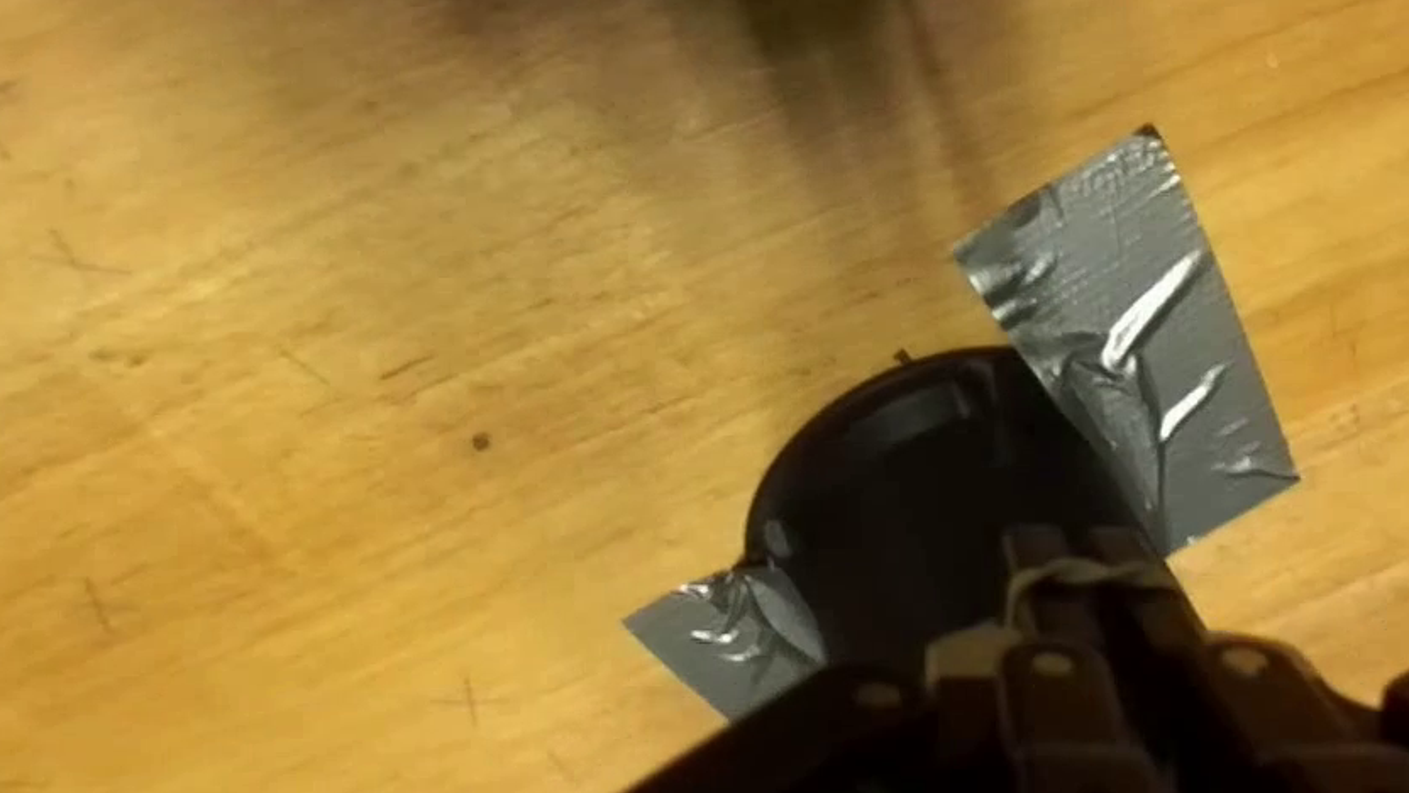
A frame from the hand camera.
- gripper aperture needed for the silver tape at pixel (1089, 268)? Give it in cm. No need to be exact.
- 5 cm
- Estimate the distance from the camera to the silver tape at pixel (1089, 268). Give it in cm. No need to be exact.
- 27 cm
